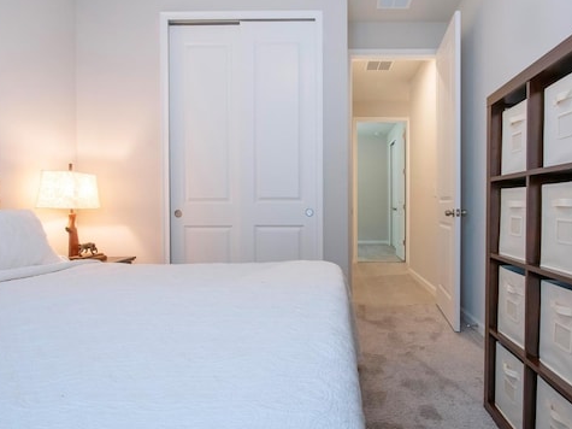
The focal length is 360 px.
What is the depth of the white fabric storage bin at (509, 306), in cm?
144.7
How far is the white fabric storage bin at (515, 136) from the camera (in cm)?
142.9
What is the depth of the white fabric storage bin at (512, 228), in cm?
144.2
